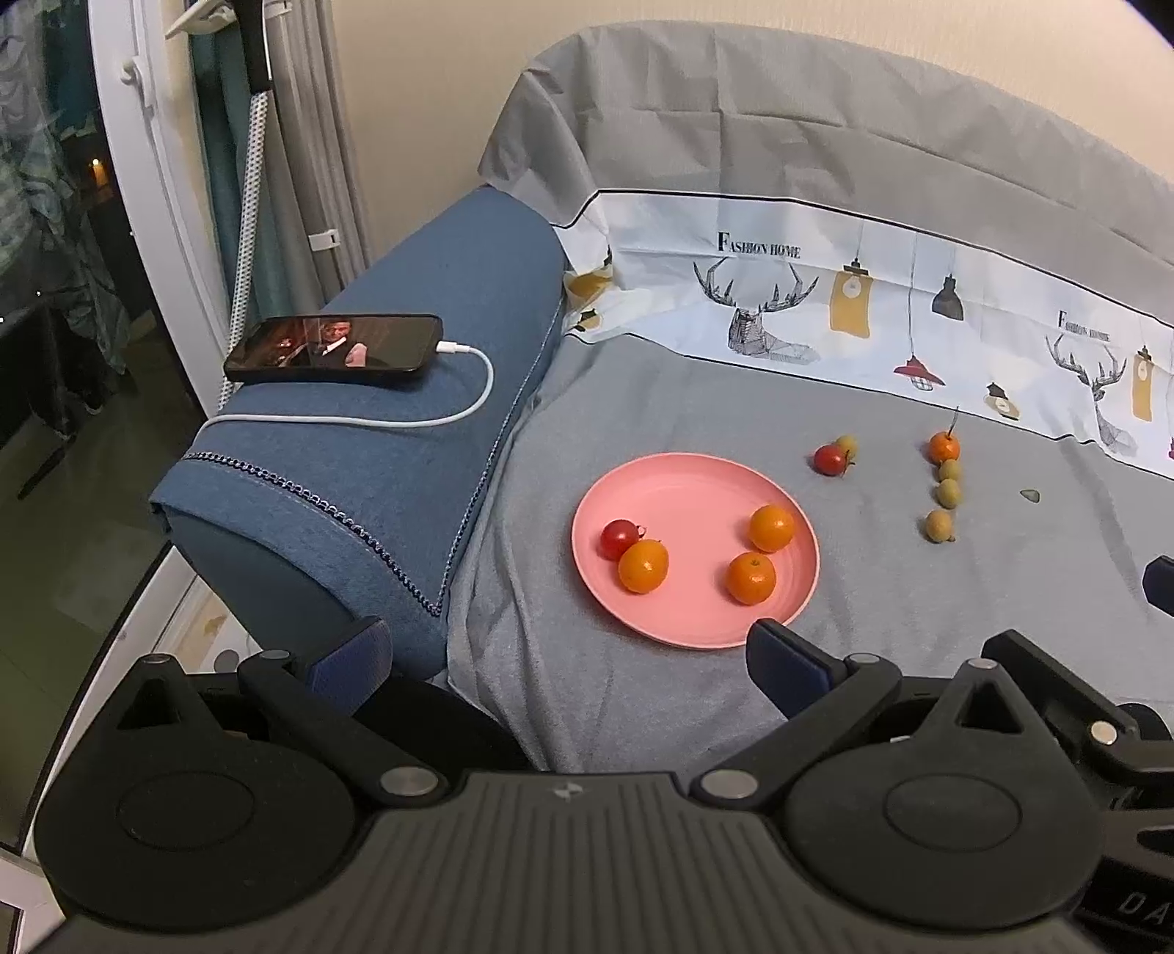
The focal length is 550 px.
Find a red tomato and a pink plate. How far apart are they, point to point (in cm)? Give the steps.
Red tomato: pixel (617, 534), depth: about 41.4 cm
Pink plate: pixel (695, 501), depth: about 46.7 cm
Offset across the image: about 7.6 cm
Depth offset = 46.7 - 41.4 = 5.3 cm
Total distance = sqrt(offset across the image^2 + depth offset^2) = sqrt(7.6^2 + 5.3^2) = 9.3 cm
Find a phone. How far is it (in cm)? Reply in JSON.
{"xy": [352, 349], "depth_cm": 35.3}
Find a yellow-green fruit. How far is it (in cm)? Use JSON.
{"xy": [947, 494], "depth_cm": 45.6}
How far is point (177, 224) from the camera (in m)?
0.73
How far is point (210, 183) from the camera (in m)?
0.65
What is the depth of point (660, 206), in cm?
67.8
